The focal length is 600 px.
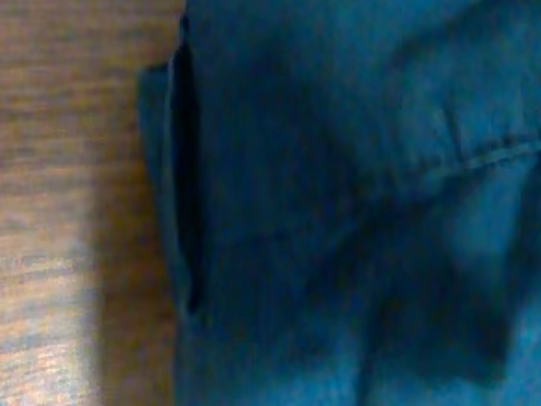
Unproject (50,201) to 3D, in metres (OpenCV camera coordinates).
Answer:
(-0.041, 0.000, 0.113)

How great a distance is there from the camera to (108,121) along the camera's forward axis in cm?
11.6

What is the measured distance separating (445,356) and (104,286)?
2.77 inches

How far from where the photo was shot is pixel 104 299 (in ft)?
0.392

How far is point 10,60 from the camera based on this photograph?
0.108 meters

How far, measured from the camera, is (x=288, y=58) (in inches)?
4.32

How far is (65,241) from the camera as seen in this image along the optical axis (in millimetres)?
115

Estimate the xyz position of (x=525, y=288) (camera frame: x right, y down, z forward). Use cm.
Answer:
(5.3, 1.8, 12.4)

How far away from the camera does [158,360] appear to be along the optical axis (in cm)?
12.5

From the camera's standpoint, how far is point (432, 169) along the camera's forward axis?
0.119 meters

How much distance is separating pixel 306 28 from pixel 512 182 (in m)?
0.053

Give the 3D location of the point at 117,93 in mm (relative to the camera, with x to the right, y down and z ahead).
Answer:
(-29, -21, 116)

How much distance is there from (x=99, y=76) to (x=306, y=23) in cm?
4.0

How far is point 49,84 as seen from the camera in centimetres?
11.1

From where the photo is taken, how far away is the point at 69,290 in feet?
0.382
